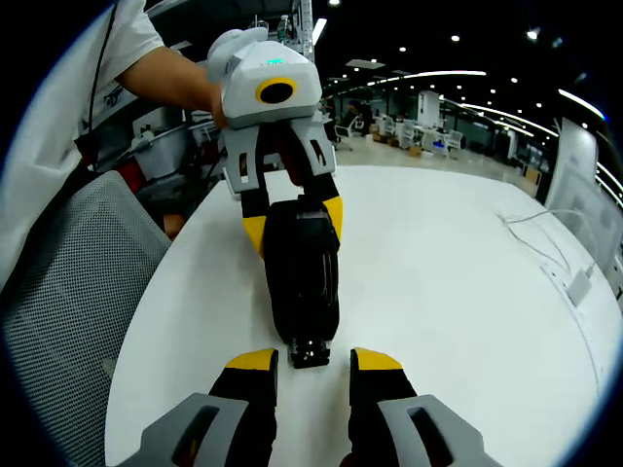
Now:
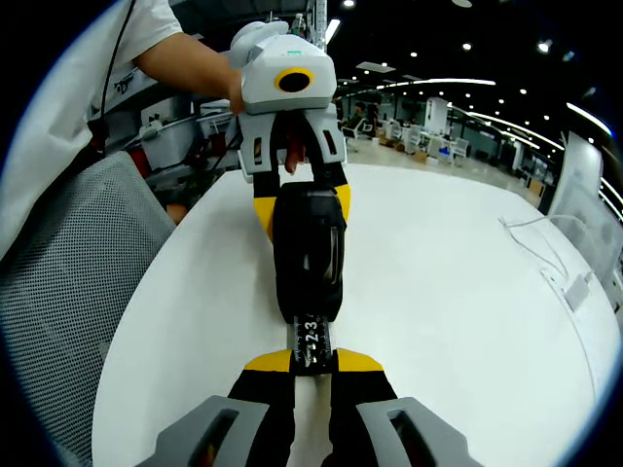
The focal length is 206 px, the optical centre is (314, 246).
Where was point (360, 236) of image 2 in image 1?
[357, 237]
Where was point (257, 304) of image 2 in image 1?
[256, 316]
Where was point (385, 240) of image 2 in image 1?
[382, 244]
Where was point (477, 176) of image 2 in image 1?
[473, 168]
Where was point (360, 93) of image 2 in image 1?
[351, 91]
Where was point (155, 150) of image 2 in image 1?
[148, 161]
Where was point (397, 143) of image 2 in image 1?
[391, 139]
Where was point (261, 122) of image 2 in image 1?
[245, 136]
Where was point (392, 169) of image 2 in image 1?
[387, 168]
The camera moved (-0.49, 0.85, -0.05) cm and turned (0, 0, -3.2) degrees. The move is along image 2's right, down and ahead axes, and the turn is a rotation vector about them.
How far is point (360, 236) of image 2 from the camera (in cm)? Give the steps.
Same point in image 1: (357, 237)
Lens distortion: small
Without the rotation = (357, 237) rotated by (0, 0, 3.2) degrees = (357, 239)
Parallax in x = 357 − 360 = -3 px, too small to triangulate
Depth by eye ≈ 23.8 cm
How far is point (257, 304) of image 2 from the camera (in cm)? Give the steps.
Same point in image 1: (256, 316)
Lens distortion: small
Without the rotation = (256, 316) rotated by (0, 0, 3.2) degrees = (252, 313)
Parallax in y = 313 − 304 = 9 px, too small to triangulate
Depth by eye ≈ 16.1 cm
